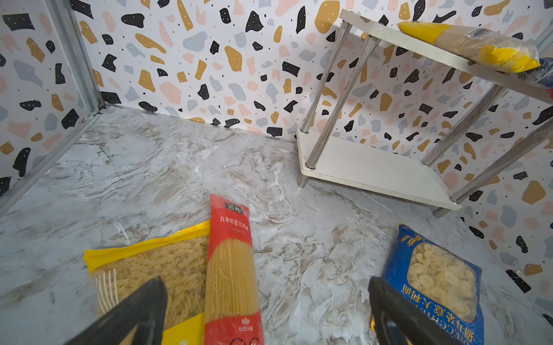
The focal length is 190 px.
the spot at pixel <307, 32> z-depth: 50.1 centimetres
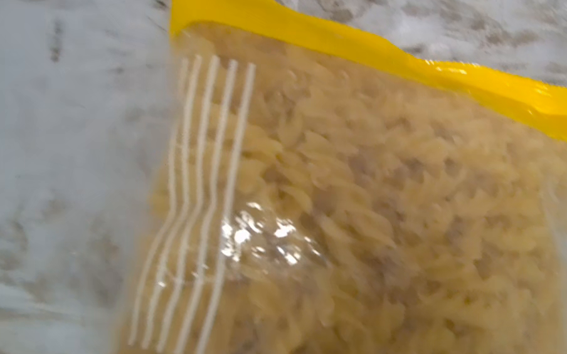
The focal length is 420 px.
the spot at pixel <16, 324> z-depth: 14.6 centimetres
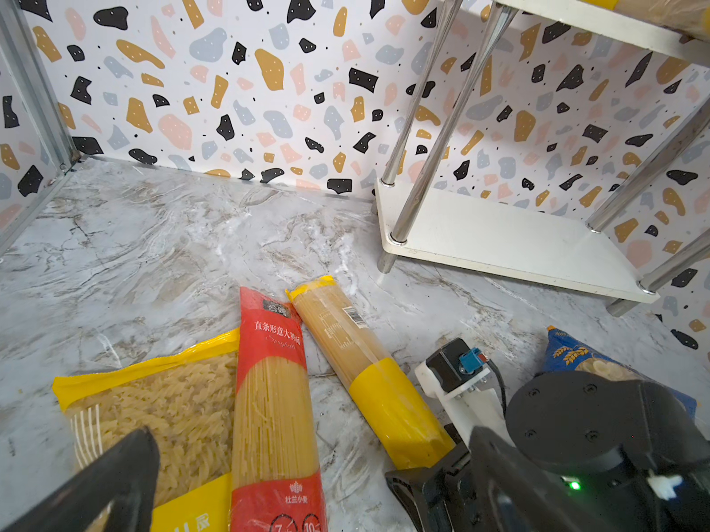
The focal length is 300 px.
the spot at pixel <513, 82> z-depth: 59.5 centimetres
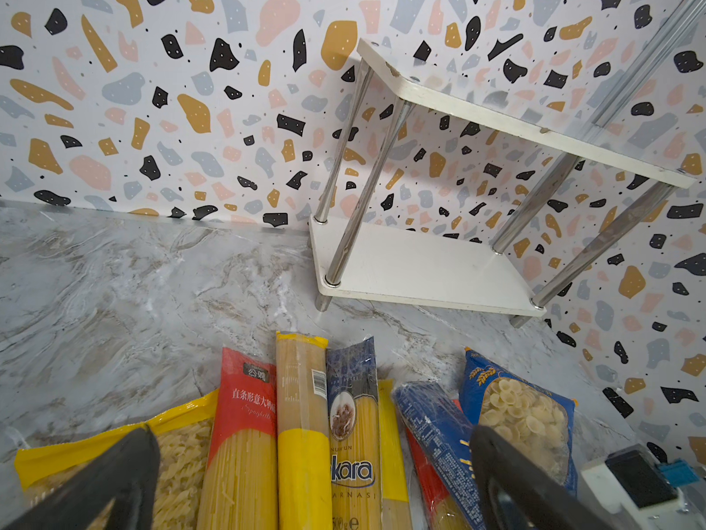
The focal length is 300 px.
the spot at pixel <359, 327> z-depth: 53.3 centimetres
